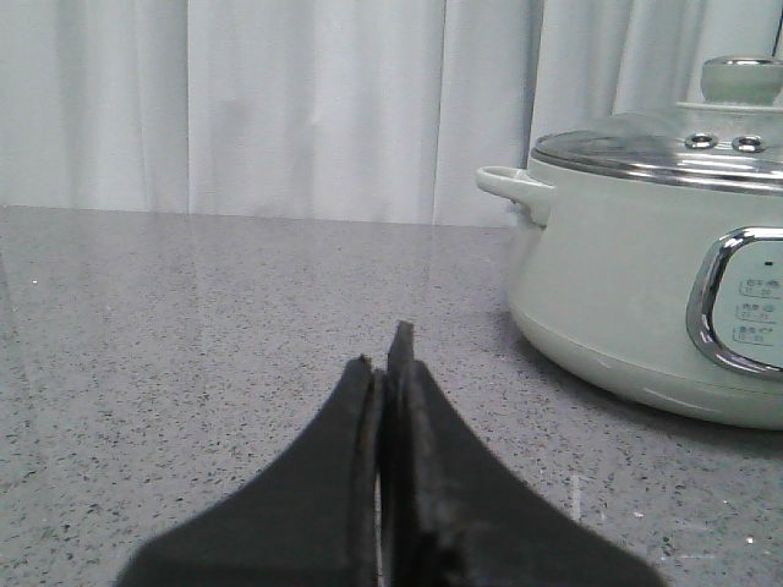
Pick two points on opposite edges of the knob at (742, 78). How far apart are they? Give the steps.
Actual span ~ 2.7 cm
Edges: (742, 56), (742, 104)
Span in pixels = 104 - 56 = 48 px
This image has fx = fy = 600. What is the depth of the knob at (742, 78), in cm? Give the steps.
Distance = focal length * actual span / span in pixels = 600 * 2.7 / 48 = 33.8 cm
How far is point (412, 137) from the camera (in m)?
0.75
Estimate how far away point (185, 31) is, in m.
0.70
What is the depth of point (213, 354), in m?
0.39
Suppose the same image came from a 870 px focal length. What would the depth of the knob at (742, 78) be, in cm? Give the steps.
Distance = focal length * actual span / span in pixels = 870 * 2.7 / 48 = 48.9 cm
